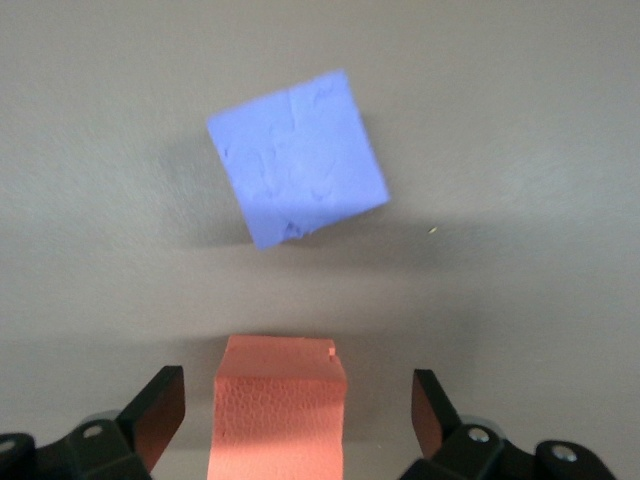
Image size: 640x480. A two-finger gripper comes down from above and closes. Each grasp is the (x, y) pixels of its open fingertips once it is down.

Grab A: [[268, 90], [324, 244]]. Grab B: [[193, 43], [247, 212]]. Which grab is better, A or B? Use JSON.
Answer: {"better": "A", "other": "finger_hits_object"}

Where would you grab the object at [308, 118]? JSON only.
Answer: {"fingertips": [[217, 199], [374, 139]]}

